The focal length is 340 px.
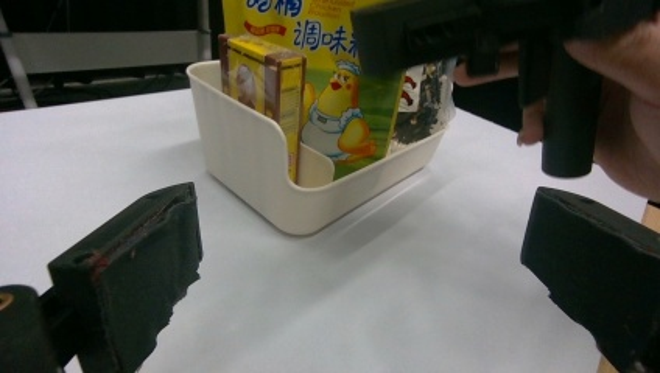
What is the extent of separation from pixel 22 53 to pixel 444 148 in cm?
162.9

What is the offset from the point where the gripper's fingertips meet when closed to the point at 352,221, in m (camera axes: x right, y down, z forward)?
(0.009, 0.021, 0.168)

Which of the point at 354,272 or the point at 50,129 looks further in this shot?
the point at 50,129

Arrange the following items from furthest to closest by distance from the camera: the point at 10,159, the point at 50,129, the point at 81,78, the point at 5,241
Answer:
the point at 81,78 > the point at 50,129 > the point at 10,159 > the point at 5,241

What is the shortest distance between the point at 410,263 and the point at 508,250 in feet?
0.308

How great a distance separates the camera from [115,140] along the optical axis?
32.4 centimetres

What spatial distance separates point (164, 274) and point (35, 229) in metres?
0.220

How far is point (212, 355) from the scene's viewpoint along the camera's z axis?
17.4 cm

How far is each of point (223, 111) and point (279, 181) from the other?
63 mm

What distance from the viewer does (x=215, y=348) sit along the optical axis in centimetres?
17.7

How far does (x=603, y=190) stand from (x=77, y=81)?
2.226m

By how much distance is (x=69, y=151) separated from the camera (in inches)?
11.72

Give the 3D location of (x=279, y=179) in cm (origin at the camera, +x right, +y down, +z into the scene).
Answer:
(-3.3, -0.5, 22.0)

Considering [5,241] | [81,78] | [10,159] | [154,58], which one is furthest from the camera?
[81,78]

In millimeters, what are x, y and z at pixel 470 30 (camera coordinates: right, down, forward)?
(52, -58, 124)

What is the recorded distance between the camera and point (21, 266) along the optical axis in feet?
0.650

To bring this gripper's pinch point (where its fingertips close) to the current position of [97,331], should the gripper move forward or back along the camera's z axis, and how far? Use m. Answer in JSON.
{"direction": "back", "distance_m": 0.056}

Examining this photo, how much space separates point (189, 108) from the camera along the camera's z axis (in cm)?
40.8

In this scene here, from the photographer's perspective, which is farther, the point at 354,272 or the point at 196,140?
the point at 196,140

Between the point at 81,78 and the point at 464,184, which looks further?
the point at 81,78

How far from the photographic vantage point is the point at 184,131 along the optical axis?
0.360 meters

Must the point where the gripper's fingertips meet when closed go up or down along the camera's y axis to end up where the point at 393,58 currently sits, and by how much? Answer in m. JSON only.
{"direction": "up", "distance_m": 0.055}

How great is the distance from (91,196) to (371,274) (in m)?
0.218

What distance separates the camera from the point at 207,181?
0.968 feet

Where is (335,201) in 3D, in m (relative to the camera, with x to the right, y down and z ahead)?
(0.004, 0.010, 0.248)

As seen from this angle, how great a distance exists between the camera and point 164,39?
5.161ft

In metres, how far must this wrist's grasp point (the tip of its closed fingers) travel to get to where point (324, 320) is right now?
0.114
